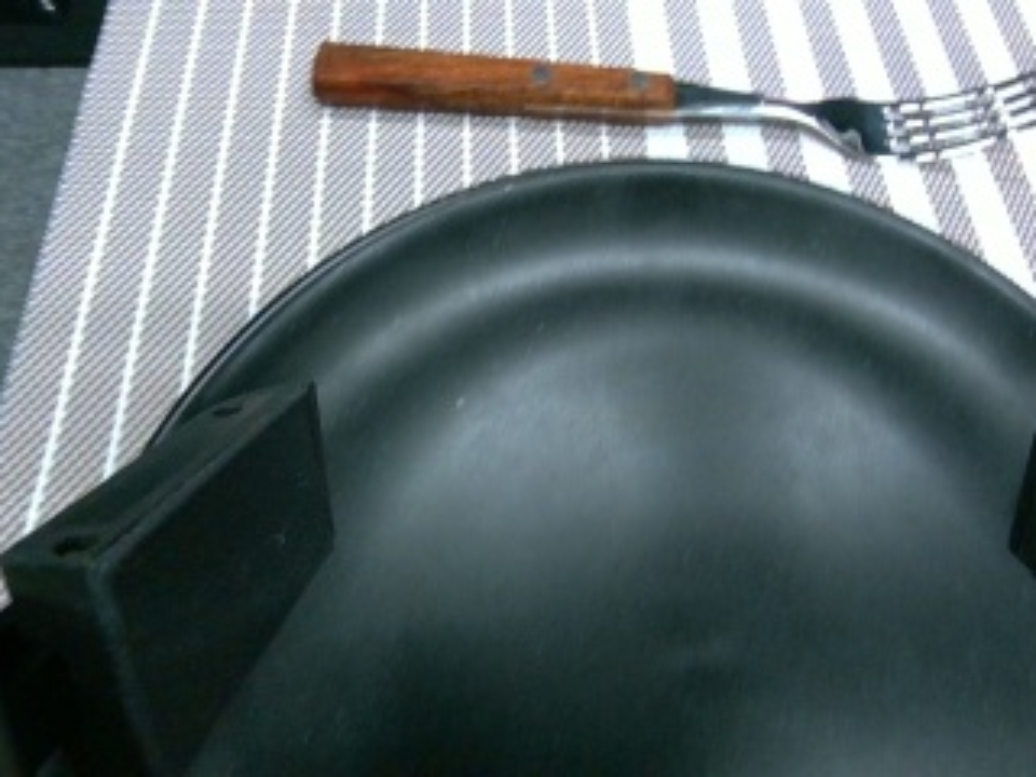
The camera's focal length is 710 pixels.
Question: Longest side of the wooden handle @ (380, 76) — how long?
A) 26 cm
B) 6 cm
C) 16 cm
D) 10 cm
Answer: D

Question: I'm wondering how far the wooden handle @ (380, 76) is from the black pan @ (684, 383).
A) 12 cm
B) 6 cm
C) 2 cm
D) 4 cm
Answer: A

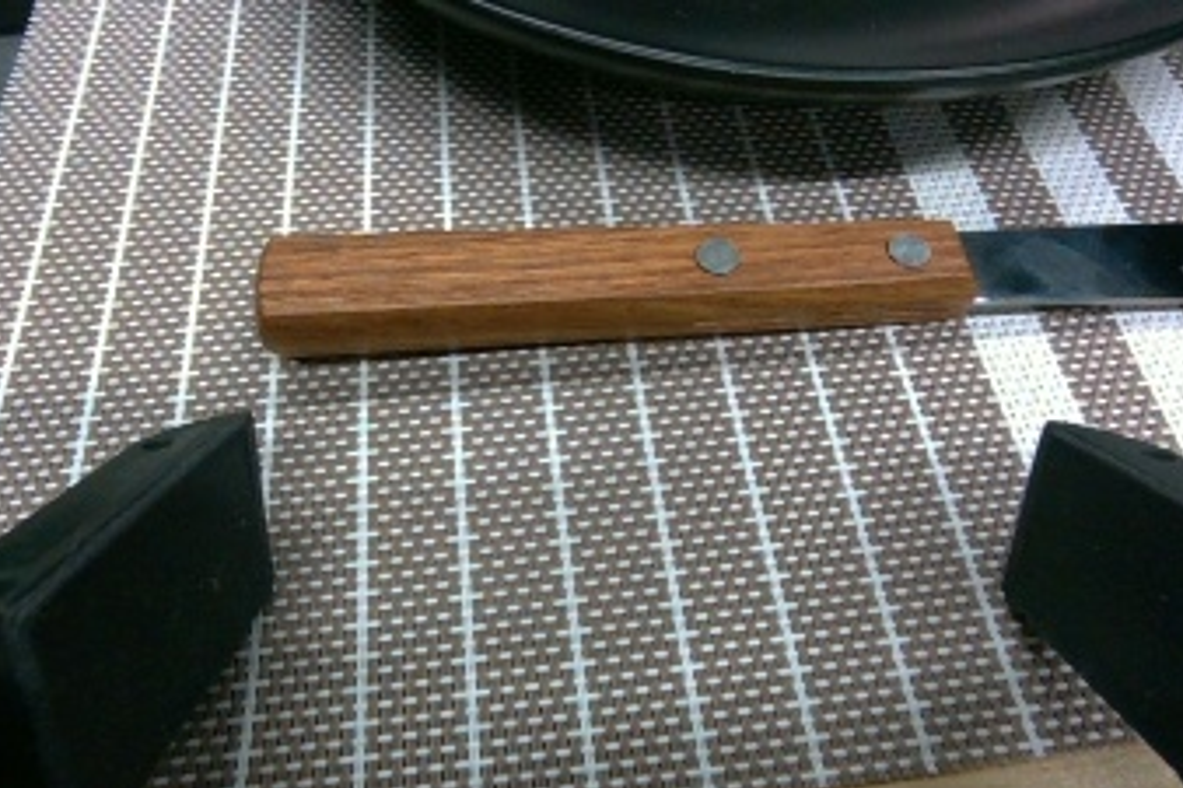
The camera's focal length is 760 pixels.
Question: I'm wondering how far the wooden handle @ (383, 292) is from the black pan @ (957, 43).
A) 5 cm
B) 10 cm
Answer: B

